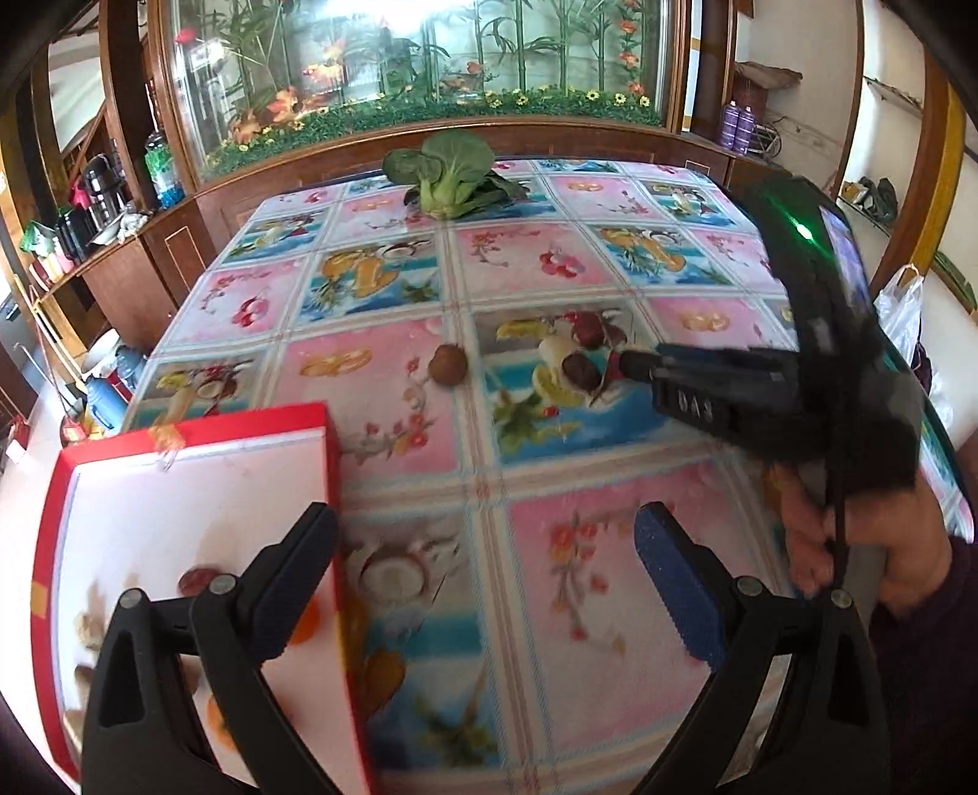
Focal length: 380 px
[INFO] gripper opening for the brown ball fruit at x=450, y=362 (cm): 2.2
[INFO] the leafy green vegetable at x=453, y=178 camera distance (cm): 34.4
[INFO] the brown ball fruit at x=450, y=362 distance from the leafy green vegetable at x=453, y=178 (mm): 249
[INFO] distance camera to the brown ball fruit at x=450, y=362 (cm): 21.6
